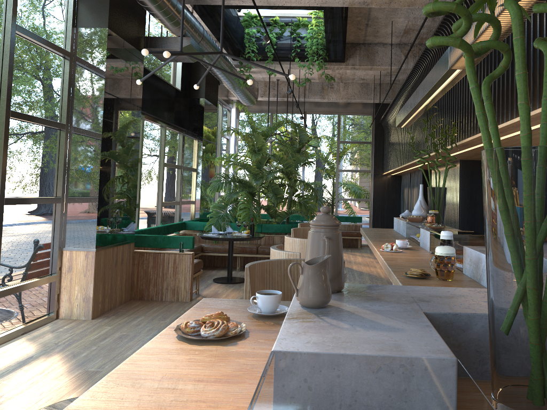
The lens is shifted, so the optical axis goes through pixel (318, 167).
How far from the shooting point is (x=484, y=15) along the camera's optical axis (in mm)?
1057

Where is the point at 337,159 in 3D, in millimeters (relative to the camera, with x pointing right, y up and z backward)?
(526, 204, -13426)

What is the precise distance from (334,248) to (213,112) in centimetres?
922

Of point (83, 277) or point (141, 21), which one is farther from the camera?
point (141, 21)

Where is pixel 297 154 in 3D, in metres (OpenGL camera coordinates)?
(-0.43, 0.25, -9.58)

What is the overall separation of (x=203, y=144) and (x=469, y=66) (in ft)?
28.9

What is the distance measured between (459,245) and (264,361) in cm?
183

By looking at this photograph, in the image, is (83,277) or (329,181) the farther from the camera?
(329,181)

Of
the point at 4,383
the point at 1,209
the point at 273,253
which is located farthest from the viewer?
the point at 1,209

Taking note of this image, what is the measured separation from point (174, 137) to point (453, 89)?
557 centimetres

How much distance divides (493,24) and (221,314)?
1090 mm

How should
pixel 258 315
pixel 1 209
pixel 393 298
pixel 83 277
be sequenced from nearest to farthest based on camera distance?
pixel 393 298 < pixel 258 315 < pixel 1 209 < pixel 83 277

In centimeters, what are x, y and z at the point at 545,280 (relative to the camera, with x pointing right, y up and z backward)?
(41, -21, -87)

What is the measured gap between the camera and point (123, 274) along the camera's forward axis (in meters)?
5.97

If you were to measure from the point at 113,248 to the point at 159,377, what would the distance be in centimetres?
511

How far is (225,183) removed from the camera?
940cm

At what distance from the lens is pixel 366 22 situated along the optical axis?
819 centimetres

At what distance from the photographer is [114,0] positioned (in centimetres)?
553

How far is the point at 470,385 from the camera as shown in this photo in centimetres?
68

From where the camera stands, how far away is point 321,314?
1060 mm

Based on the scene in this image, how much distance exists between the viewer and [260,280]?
2361 mm

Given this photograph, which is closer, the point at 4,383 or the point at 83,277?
the point at 4,383

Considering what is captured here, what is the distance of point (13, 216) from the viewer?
4.55 metres
